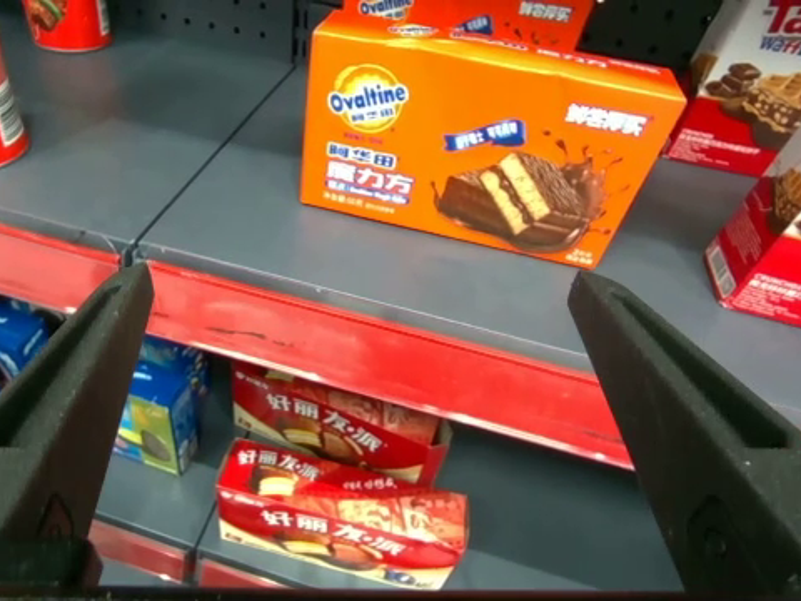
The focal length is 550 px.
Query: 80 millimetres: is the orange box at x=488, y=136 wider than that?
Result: yes
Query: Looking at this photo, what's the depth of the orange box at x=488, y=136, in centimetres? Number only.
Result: 28
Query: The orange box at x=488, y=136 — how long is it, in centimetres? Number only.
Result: 18
